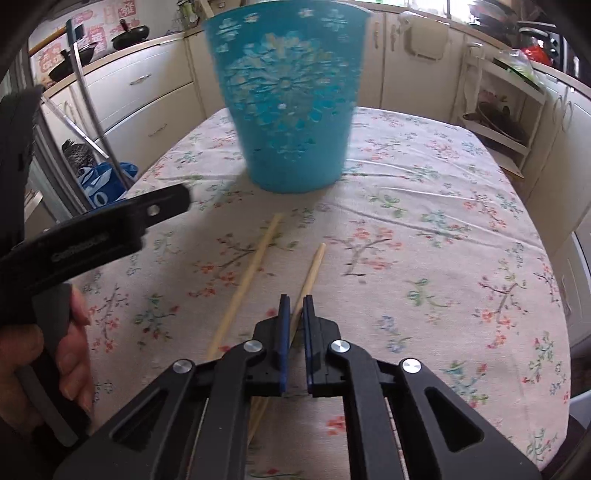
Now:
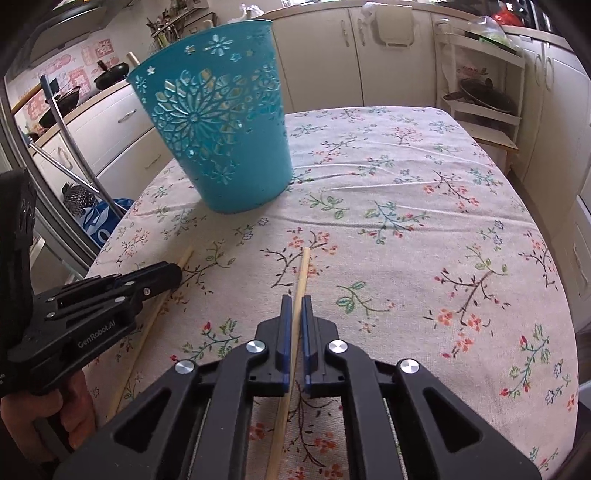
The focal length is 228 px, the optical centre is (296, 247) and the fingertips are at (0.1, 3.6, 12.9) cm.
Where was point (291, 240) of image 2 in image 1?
[355, 231]
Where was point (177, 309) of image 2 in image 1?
[226, 291]
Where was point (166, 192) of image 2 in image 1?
[195, 159]
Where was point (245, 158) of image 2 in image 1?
[321, 139]
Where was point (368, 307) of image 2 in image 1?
[433, 302]
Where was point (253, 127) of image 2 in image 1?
[338, 111]
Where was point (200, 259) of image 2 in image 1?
[251, 237]
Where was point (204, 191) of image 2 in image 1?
[261, 164]
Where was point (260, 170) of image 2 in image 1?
[329, 155]
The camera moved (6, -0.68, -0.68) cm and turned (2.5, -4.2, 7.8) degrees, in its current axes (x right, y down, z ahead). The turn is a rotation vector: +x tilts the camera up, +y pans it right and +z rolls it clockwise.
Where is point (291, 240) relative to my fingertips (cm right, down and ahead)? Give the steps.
In image 1: (355, 231)
Lens distortion: small
Corrected for the turn = (355, 231) rotated by (-2.5, 4.2, -7.8) degrees = (371, 232)
Shift in x = 371 - 291 = 80 px
Pixels from centre = 371 - 296 = 75 px
Depth = (focal length × move right - pixels from centre × move ahead) / shift = (228 × 6 - 75 × (-0.68)) / 80 = (1368 - (-51)) / 80 = 1419 / 80 = 17.7 cm
Right of the camera = (x - centre x) × depth / focal length = (291 - 296) × 17.7 / 228 = -0.4 cm
Down from the camera = (y - centre y) × depth / focal length = (240 - 247) × 17.7 / 228 = -0.5 cm
From the fingertips = (right, down, depth) - fingertips = (-0.4, -0.5, 17.7) - (0.1, 3.6, 12.9) = (-0.5, -4.1, 4.8) cm
Between the fingers? no
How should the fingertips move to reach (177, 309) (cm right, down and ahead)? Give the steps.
In image 1: (226, 291)
Lens distortion: too large to triangulate
Estimated depth ≈ 15.0 cm
Right of the camera ≈ -9.0 cm
Down from the camera ≈ 4.7 cm
From the fingertips = (right, down, depth) - fingertips = (-9.0, 4.7, 15.0) - (0.1, 3.6, 12.9) = (-9.1, 1.1, 2.1) cm
Between the fingers? no
